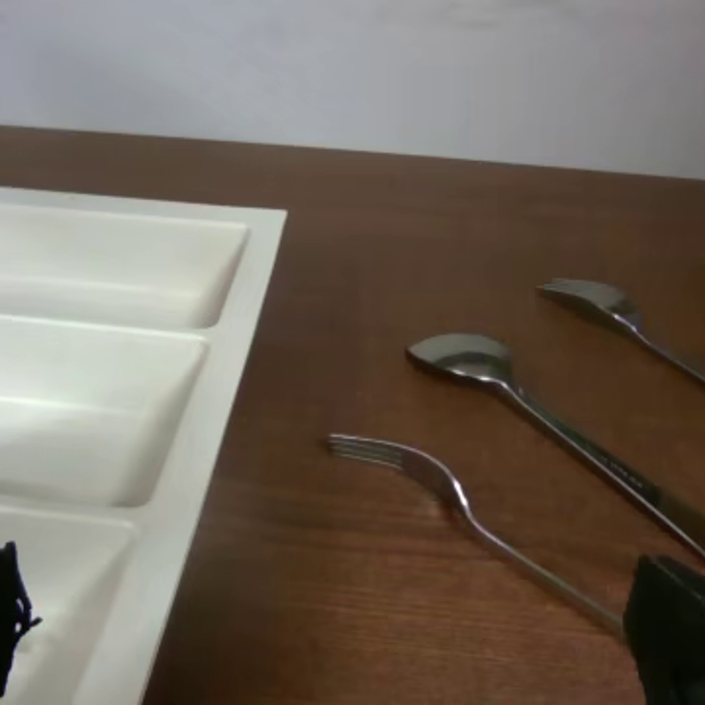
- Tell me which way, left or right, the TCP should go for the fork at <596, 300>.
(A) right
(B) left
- A
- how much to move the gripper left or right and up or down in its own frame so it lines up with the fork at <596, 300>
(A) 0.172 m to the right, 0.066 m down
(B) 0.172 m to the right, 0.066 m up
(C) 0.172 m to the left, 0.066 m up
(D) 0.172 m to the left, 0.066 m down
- A
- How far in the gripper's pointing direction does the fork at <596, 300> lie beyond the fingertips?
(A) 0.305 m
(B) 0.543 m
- A
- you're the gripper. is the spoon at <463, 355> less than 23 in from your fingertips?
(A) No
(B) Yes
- B
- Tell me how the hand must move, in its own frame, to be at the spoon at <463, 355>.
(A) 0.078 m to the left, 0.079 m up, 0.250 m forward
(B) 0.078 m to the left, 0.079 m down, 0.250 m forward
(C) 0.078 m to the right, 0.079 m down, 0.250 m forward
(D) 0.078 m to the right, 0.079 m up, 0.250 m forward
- C
